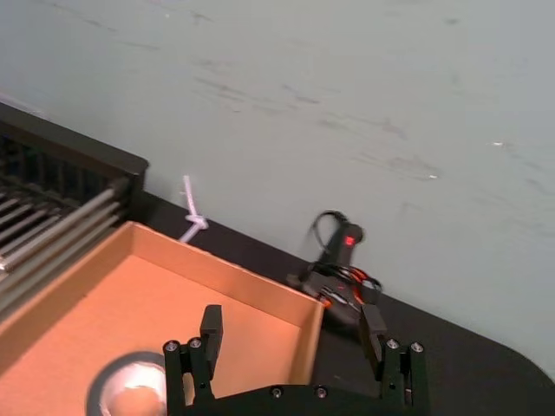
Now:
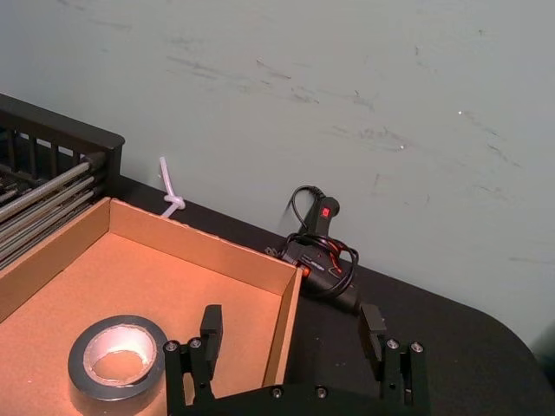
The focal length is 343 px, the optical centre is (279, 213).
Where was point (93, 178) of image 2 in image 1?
[117, 203]
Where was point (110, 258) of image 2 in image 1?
[131, 283]
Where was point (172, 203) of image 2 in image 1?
[194, 223]
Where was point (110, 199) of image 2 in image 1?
[133, 224]
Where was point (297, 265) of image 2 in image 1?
[317, 298]
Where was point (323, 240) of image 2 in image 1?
[344, 271]
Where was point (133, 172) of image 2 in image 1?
[157, 188]
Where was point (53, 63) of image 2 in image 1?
[83, 82]
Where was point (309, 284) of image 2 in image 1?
[330, 317]
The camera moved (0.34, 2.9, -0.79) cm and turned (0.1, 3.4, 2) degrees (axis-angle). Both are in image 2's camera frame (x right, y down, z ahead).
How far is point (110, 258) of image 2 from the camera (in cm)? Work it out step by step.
In image 1: (131, 283)
Lens distortion: small
Without the rotation = (131, 283) rotated by (-0.1, -3.4, -2) degrees = (109, 291)
Parallax in y = 291 - 258 = 33 px
Pixels from centre = 291 - 213 = 78 px
Depth = (focal length * move down - pixels from centre * move ahead) / parallax = (343 * 2.9 - 78 * (-0.79)) / 33 = (994.7 - (-61.62)) / 33 = 1056.32 / 33 = 32.0 cm
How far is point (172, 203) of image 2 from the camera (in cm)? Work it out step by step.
In image 1: (194, 223)
Lens distortion: small
Without the rotation = (194, 223) rotated by (-0.1, -3.4, -2) degrees = (172, 227)
Parallax in y = 227 - 203 = 24 px
Pixels from centre = 227 - 213 = 14 px
Depth = (focal length * move down - pixels from centre * move ahead) / parallax = (343 * 2.9 - 14 * (-0.79)) / 24 = (994.7 - (-11.06)) / 24 = 1005.76 / 24 = 41.9 cm
